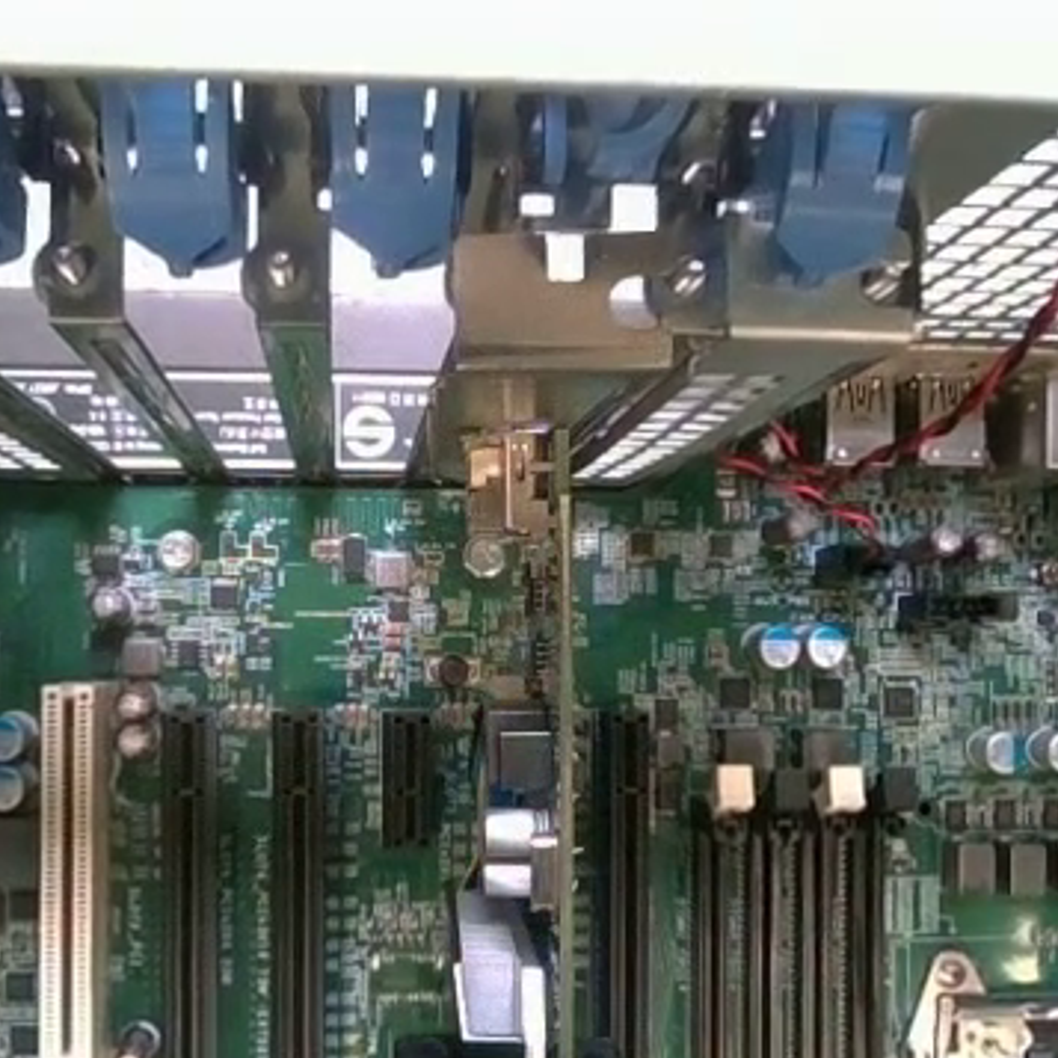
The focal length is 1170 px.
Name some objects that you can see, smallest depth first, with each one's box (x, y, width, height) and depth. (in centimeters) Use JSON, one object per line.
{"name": "blue plastic clip", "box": [101, 80, 145, 196], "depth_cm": 10.1}
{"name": "blue plastic clip", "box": [329, 86, 133, 193], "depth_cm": 10.3}
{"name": "blue plastic clip", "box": [756, 101, 157, 184], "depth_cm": 10.4}
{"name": "blue capacitor", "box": [744, 625, 59, 48], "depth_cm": 22.2}
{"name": "black memory slot", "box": [379, 708, 60, 143], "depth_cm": 22.2}

